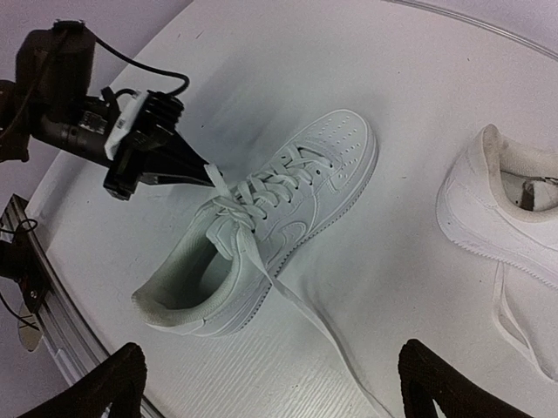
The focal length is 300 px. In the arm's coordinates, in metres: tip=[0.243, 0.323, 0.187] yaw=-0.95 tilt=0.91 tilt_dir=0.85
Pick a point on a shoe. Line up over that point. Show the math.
Shoe: at (514, 232)
Where the gripper would land: (333, 342)
Offset right in the image ≈ 0.158 m
Offset up in the image ≈ 0.063 m
Image right, in the arm's axes = (cos(yaw), sin(yaw)) = (cos(-0.95), sin(-0.95)) = (0.582, -0.813)
Image up, in the arm's axes = (-sin(yaw), cos(yaw)) = (0.813, 0.582)
Move = offset right × image right + offset up × image up = 0.158 × (0.582, -0.813) + 0.063 × (0.813, 0.582) = (0.143, -0.092) m
New position = tip + move = (0.243, 0.323) + (0.143, -0.092) = (0.386, 0.231) m
Length of the move = √(0.143² + (-0.092)²) = 0.170 m
Lined up already (within 0.02 m)? 0.170 ≥ 0.02, so no
